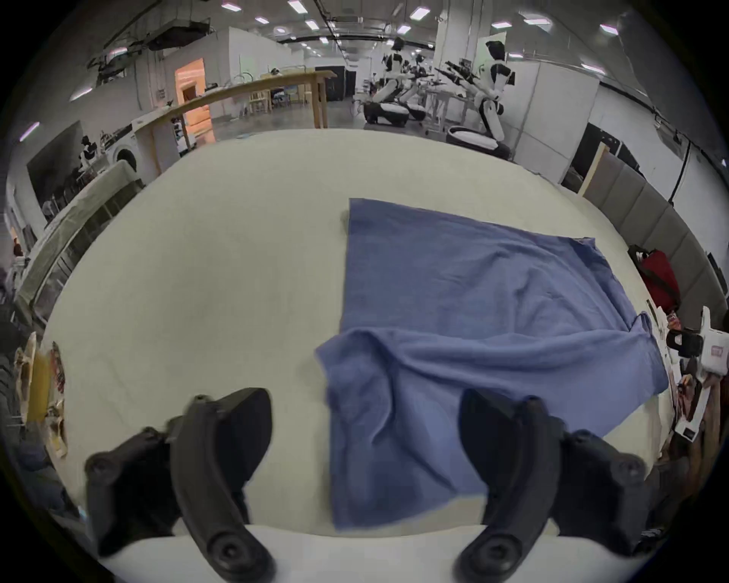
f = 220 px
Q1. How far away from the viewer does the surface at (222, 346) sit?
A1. 16.0 cm

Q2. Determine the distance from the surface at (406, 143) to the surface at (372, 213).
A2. 50.7 cm

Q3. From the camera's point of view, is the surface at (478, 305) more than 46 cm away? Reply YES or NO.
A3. NO

